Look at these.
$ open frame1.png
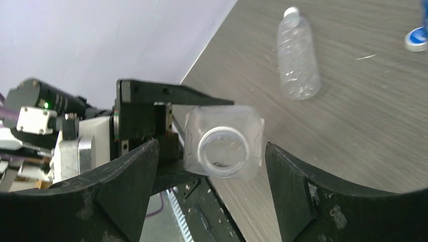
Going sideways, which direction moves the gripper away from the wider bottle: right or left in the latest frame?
Left
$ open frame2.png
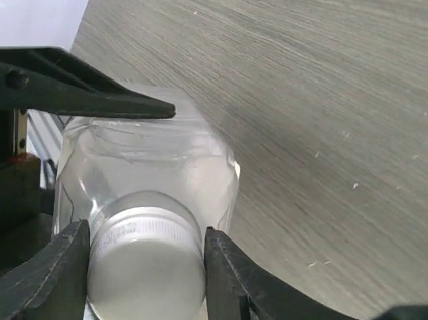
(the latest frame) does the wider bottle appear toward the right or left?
Left
